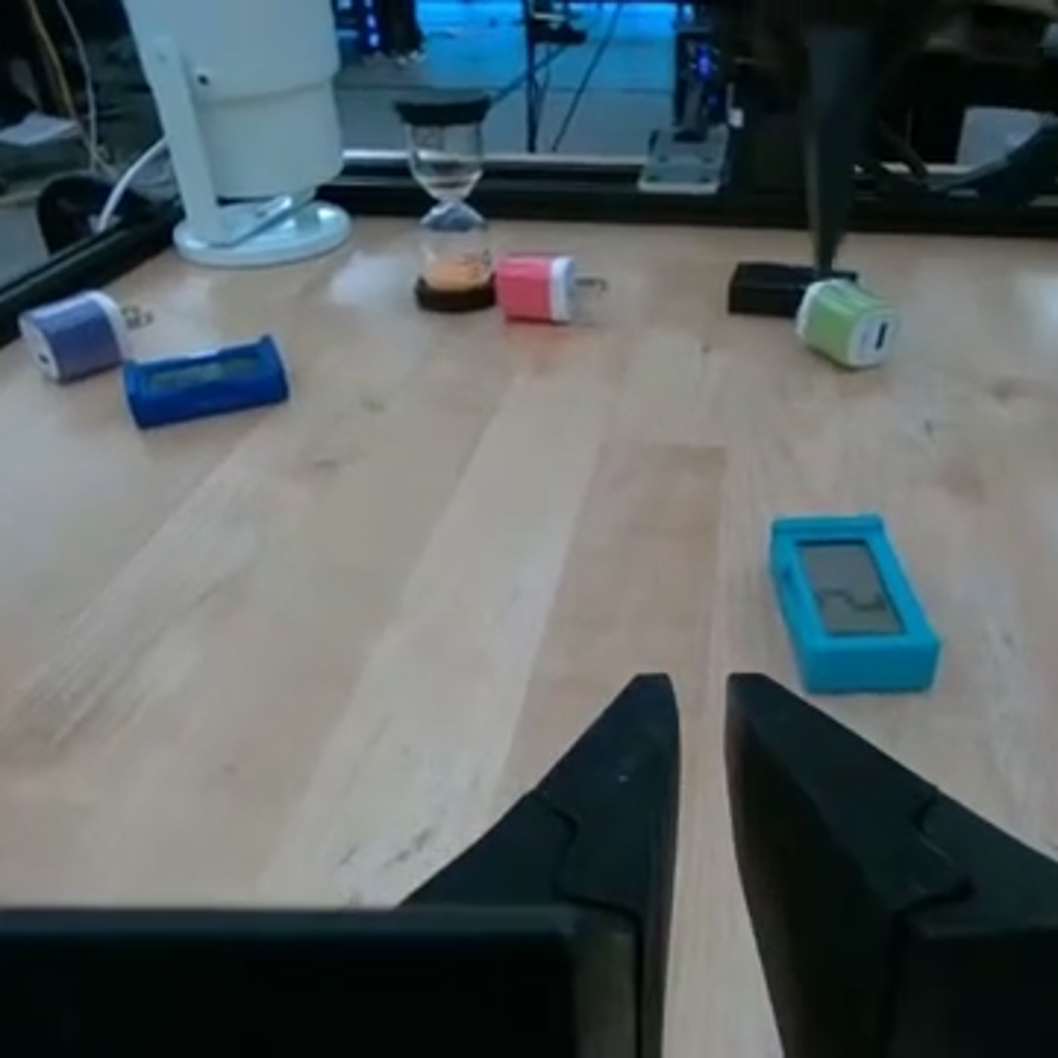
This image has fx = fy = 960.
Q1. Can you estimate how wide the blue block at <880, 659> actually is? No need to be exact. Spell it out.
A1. Four centimetres

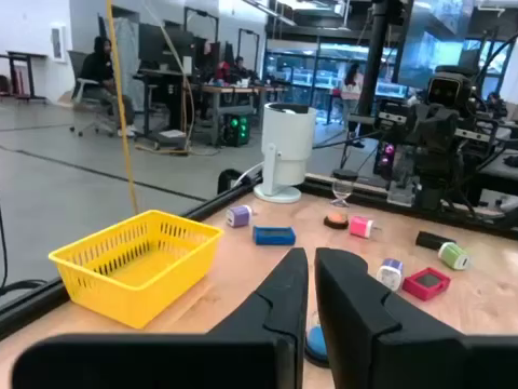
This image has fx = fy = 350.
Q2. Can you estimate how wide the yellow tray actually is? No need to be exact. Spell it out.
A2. Sixteen centimetres

